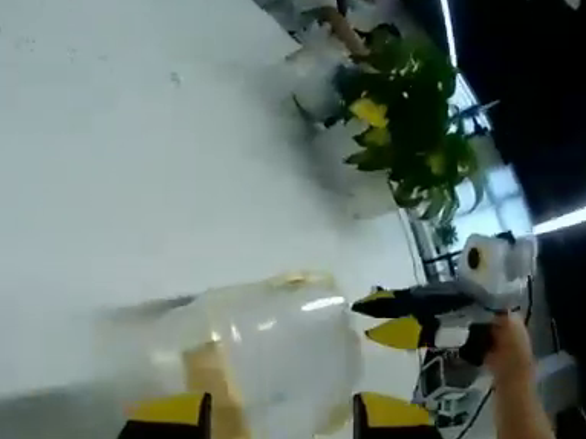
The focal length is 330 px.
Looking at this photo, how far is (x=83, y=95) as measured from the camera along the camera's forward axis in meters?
0.20

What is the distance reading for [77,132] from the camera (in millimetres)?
188

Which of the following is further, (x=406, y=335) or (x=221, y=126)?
(x=221, y=126)

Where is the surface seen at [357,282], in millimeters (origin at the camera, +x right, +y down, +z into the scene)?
(119, 115, 582)

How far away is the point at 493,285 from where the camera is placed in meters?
0.27

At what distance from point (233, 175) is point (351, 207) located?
0.992 ft

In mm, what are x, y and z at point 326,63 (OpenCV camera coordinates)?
(74, -340, 644)

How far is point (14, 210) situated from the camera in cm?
13.1

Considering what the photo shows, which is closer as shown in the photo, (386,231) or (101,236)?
(101,236)

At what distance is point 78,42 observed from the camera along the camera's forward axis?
209 millimetres

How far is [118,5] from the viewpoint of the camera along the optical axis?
0.27m

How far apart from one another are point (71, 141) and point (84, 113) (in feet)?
0.10

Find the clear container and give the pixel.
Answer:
(259, 363)

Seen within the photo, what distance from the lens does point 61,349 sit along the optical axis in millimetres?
127

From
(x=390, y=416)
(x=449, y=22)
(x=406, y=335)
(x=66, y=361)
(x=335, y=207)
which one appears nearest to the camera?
(x=390, y=416)

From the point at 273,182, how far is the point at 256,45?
0.39 meters

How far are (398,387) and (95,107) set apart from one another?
0.70 m

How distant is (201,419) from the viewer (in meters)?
0.08
